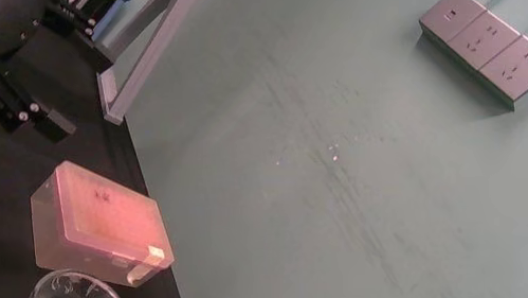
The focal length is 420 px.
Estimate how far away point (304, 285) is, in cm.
79.1
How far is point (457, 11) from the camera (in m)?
0.75
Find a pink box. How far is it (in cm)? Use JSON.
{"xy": [97, 227], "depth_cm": 35.5}
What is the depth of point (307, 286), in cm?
78.7
